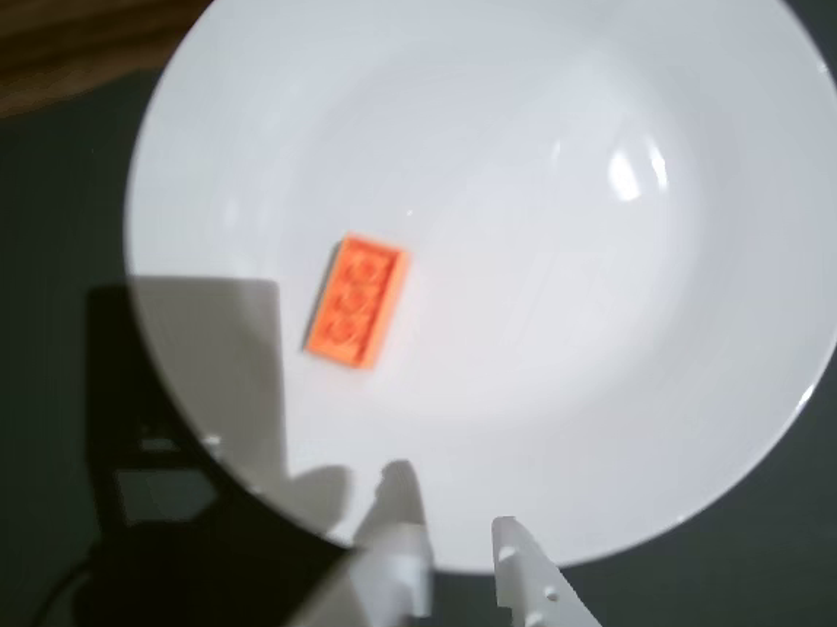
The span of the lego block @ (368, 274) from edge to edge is 1.8 centimetres.
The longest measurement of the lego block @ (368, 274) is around 3.2 centimetres.
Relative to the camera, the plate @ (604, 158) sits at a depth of 14.0 centimetres.
